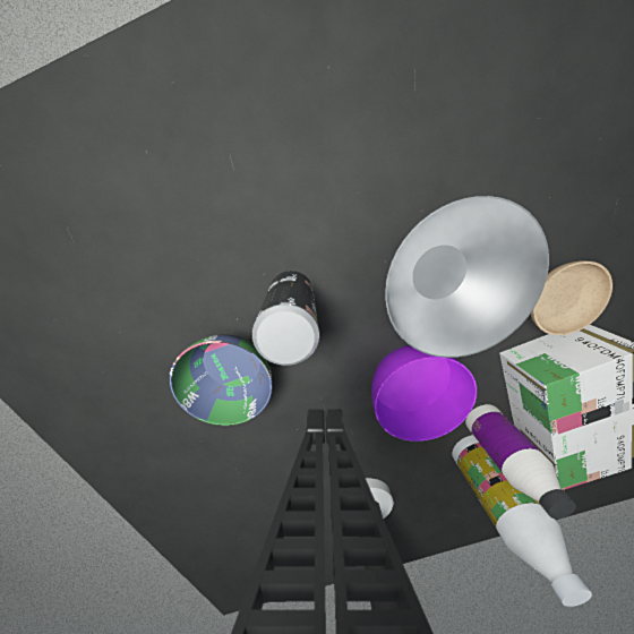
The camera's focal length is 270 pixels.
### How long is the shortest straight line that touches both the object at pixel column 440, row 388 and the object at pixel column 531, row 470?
6.0 cm

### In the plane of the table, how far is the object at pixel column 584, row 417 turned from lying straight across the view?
66 deg

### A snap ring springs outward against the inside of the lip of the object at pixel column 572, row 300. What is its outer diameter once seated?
9.0 cm

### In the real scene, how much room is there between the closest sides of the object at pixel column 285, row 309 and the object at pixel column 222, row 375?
4.1 cm

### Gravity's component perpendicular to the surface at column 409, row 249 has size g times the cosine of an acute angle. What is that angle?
49 deg

